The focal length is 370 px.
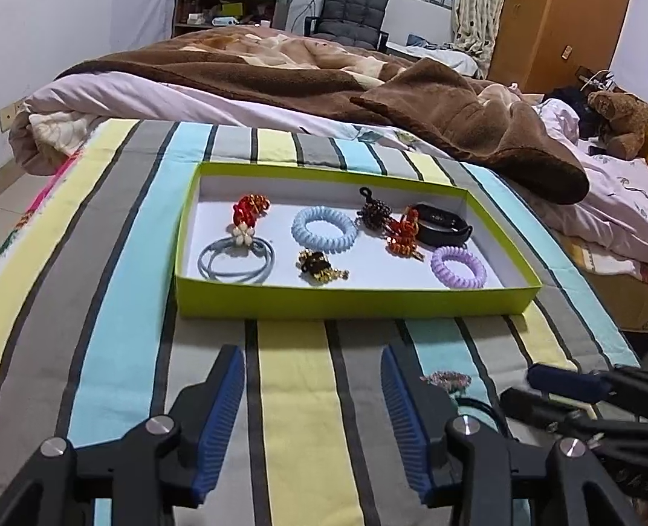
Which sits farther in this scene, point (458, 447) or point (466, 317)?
point (466, 317)

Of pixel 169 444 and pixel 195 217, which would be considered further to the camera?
pixel 195 217

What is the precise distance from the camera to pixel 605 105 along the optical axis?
110.0 cm

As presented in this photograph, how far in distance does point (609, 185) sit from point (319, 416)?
0.946 metres

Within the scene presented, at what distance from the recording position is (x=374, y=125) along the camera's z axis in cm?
68.3

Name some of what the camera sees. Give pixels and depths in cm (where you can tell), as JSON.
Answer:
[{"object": "brown blanket", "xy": [317, 84], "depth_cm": 77.9}, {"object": "striped bedspread", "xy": [122, 326], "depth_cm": 20.1}, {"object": "black wristband", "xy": [440, 224]}, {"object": "teddy bear", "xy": [619, 118]}, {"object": "grey hair tie", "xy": [235, 259]}, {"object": "lime-green tray", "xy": [353, 303], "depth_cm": 23.2}]

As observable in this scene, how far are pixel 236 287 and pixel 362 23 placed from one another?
101.77 inches

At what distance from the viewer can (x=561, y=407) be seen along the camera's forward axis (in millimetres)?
153

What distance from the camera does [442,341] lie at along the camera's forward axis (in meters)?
0.251

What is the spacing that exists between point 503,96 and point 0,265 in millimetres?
1219

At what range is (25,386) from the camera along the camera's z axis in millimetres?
149

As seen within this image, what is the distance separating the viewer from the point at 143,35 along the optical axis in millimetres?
1695

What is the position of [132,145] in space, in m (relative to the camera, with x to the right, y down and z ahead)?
(-0.215, -0.132, 0.365)

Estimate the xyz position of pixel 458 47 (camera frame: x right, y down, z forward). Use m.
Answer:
(0.954, -1.498, 2.158)

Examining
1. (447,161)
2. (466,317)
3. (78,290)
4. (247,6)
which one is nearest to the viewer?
(78,290)

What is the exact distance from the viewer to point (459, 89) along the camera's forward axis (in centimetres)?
77.6

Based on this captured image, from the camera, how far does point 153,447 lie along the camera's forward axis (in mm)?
67

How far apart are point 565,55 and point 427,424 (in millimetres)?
2351
